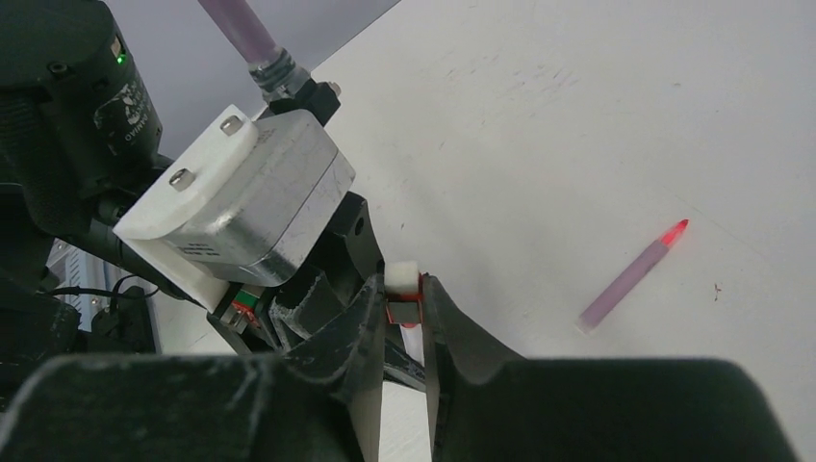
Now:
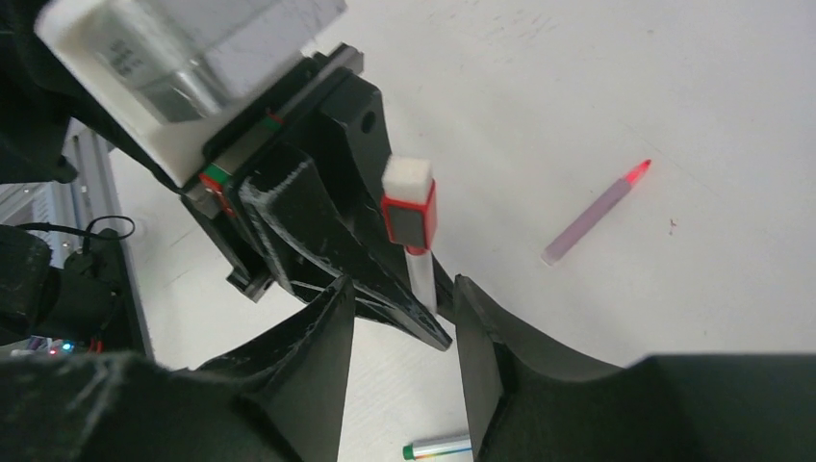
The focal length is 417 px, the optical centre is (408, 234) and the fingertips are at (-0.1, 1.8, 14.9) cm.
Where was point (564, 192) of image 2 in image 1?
[596, 253]
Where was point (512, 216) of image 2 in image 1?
[542, 278]
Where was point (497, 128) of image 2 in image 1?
[522, 185]
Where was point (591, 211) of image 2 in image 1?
[627, 275]
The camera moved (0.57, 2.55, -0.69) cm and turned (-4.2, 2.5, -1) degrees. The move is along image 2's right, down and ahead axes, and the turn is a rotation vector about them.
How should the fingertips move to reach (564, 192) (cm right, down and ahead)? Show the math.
Match in image 1: (596, 253)
Lens distortion: small
With the camera's turn undone = (596, 253) rotated by (4.2, -2.5, 1) degrees = (574, 225)
Parallax in y = 225 − 192 = 33 px
Pixels from centre = 225 − 234 = -9 px
Depth = (focal length × move down − pixels from centre × move ahead) / parallax = (417 × 2.55 − (-9) × (-0.69)) / 33 = (1063.35 − 6.21) / 33 = 1057.14 / 33 = 32.0 cm
Right of the camera = (x − centre x) × depth / focal length = (564 − 408) × 32.0 / 417 = 12.0 cm
Down from the camera = (y − centre y) × depth / focal length = (192 − 234) × 32.0 / 417 = -3.2 cm
Offset = (right, down, depth) − fingertips = (12.0, -3.2, 32.0) − (-0.1, 1.8, 14.9) = (12.1, -5.0, 17.1) cm
Would the fingertips close on that exact spot? no
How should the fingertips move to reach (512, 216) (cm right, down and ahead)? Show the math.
Match in image 1: (542, 278)
Lens distortion: small
With the camera's turn undone = (542, 278) rotated by (4.2, -2.5, 1) degrees = (521, 249)
Parallax in y = 249 − 216 = 33 px
Pixels from centre = 249 − 234 = 15 px
Depth = (focal length × move down − pixels from centre × move ahead) / parallax = (417 × 2.55 − 15 × (-0.69)) / 33 = (1063.35 − (-10.35)) / 33 = 1073.7 / 33 = 32.5 cm
Right of the camera = (x − centre x) × depth / focal length = (512 − 408) × 32.5 / 417 = 8.1 cm
Down from the camera = (y − centre y) × depth / focal length = (216 − 234) × 32.5 / 417 = -1.4 cm
Offset = (right, down, depth) − fingertips = (8.1, -1.4, 32.5) − (-0.1, 1.8, 14.9) = (8.2, -3.2, 17.6) cm
Would the fingertips close on that exact spot? no
